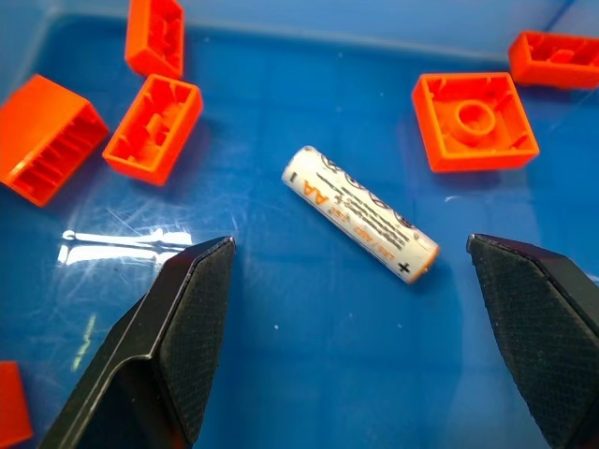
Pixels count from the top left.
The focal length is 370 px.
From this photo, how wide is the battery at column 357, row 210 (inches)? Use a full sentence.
To fit around the battery at column 357, row 210, the fingers should spread 0.5in.

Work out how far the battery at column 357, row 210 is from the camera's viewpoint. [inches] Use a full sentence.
The z-distance from the camera to the battery at column 357, row 210 is 4.2in.

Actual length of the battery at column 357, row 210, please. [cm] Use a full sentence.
Physically, the battery at column 357, row 210 is about 5.1cm in length.

